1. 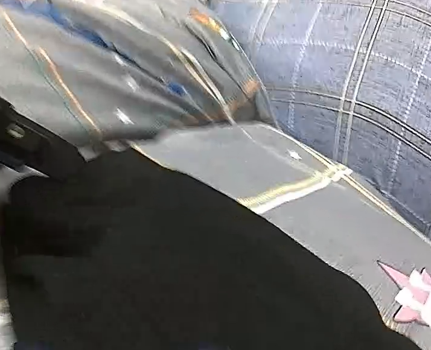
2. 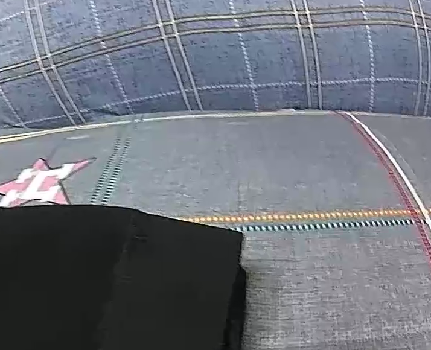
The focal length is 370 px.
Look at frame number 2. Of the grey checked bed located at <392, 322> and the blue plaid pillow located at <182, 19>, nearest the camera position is the grey checked bed.
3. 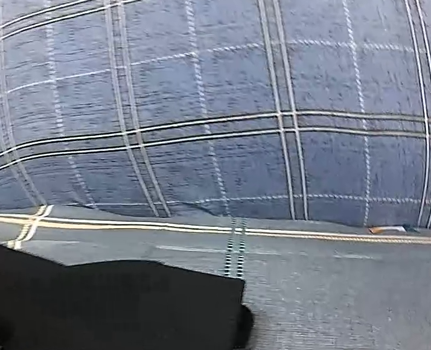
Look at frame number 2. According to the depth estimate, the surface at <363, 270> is 21 cm from the camera.
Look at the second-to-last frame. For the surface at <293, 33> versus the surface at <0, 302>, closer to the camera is the surface at <0, 302>.
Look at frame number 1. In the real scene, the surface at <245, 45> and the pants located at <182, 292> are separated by 45 cm, point to point.
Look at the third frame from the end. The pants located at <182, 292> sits 17 cm from the camera.
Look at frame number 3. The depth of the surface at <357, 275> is 29 cm.
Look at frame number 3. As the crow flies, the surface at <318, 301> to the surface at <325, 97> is 20 cm.
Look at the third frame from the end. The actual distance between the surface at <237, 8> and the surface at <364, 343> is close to 52 cm.
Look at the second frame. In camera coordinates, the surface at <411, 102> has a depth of 45 cm.
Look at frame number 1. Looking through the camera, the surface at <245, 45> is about 54 cm away.
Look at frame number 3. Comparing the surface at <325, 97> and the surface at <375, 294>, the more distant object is the surface at <325, 97>.
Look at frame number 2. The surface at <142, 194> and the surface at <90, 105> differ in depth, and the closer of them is the surface at <142, 194>.
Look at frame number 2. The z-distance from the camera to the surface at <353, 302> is 19 cm.
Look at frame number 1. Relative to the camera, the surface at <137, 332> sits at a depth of 15 cm.
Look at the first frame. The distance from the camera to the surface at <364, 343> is 16 cm.
